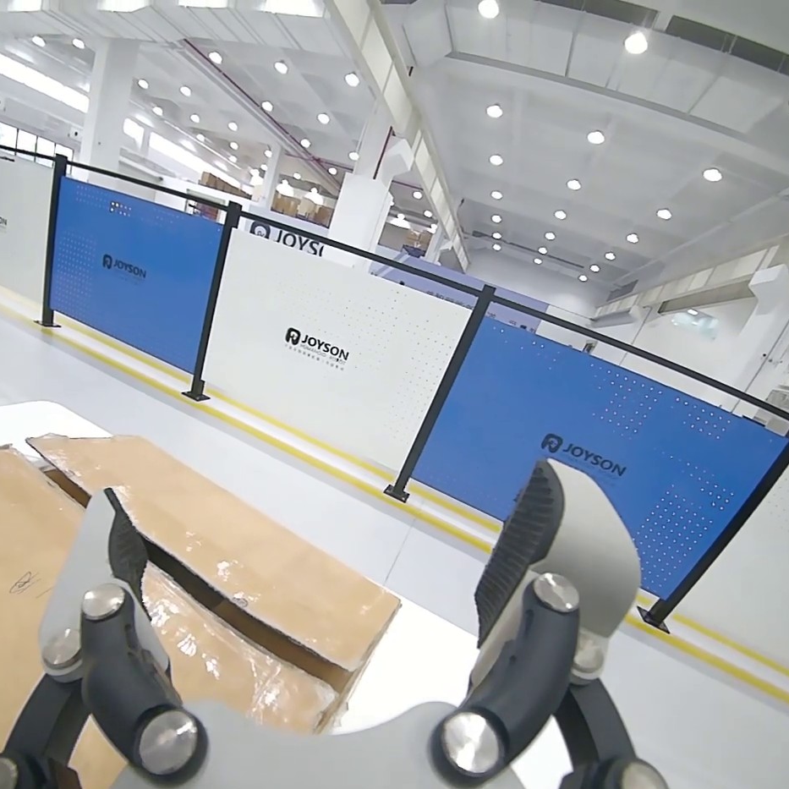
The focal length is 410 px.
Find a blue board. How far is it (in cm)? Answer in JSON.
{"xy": [676, 463], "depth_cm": 182.0}
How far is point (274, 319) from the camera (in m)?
2.38
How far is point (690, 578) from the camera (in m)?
1.90
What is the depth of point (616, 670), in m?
1.57
